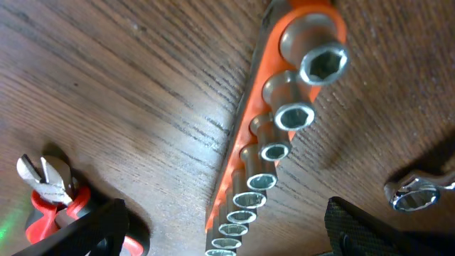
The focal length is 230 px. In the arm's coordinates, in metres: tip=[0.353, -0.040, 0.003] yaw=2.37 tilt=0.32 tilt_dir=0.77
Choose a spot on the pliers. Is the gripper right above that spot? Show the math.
Pliers: pixel (55, 198)
Spot straight below the gripper: (225, 210)
Error right in the picture ≈ -0.075 m
Error up in the picture ≈ -0.003 m
Picture right, in the arm's axes = (cos(yaw), sin(yaw)) = (cos(2.37), sin(2.37)) = (-0.717, 0.697)
Picture up, in the arm's axes = (-sin(yaw), cos(yaw)) = (-0.697, -0.717)
Move = error right × picture right + error up × picture up = -0.075 × (-0.717, 0.697) + (-0.003) × (-0.697, -0.717) = (0.056, -0.050) m
New position = tip + move = (0.353, -0.040) + (0.056, -0.050) = (0.409, -0.090) m
Distance to move = √(0.056² + (-0.050)²) = 0.075 m
Lined up (within 0.02 m)? 0.075 ≥ 0.02, so no
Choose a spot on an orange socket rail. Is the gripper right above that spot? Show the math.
Orange socket rail: pixel (285, 10)
Spot straight below the gripper: (225, 210)
Error right in the picture ≈ 0.012 m
Error up in the picture ≈ 0.076 m
Picture right, in the arm's axes = (cos(yaw), sin(yaw)) = (cos(2.37), sin(2.37)) = (-0.717, 0.697)
Picture up, in the arm's axes = (-sin(yaw), cos(yaw)) = (-0.697, -0.717)
Move = error right × picture right + error up × picture up = 0.012 × (-0.717, 0.697) + 0.076 × (-0.697, -0.717) = (-0.062, -0.046) m
New position = tip + move = (0.353, -0.040) + (-0.062, -0.046) = (0.291, -0.086) m
Distance to move = √((-0.062)² + (-0.046)²) = 0.077 m
Lined up (within 0.02 m)? 0.077 ≥ 0.02, so no
